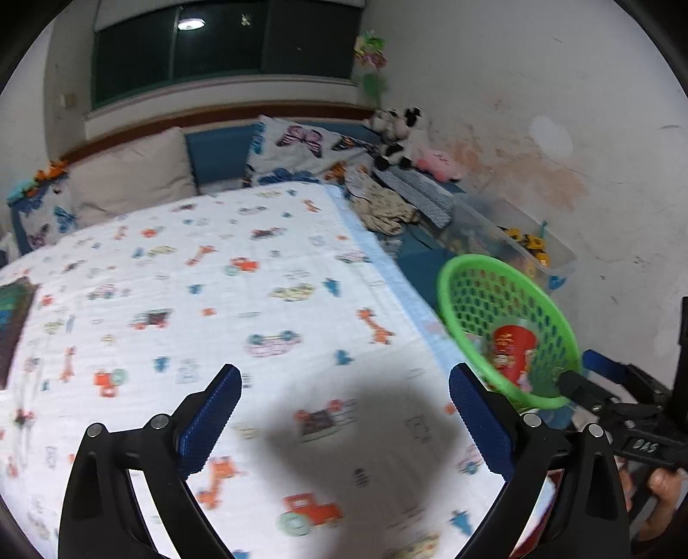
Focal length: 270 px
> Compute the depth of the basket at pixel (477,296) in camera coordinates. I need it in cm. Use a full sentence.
The basket at pixel (477,296) lies at roughly 43.6 cm from the camera.
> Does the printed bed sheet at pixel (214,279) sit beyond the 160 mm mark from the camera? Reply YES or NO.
YES
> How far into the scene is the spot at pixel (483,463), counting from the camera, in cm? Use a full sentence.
Measured from the camera, the spot at pixel (483,463) is 17.6 cm away.
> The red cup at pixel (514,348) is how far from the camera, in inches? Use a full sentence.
The red cup at pixel (514,348) has a depth from the camera of 12.2 in.
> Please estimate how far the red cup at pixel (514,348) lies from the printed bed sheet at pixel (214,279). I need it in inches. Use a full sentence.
Between the red cup at pixel (514,348) and the printed bed sheet at pixel (214,279), the distance is 16.2 in.
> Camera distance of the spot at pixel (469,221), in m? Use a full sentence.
The spot at pixel (469,221) sits 0.777 m from the camera.
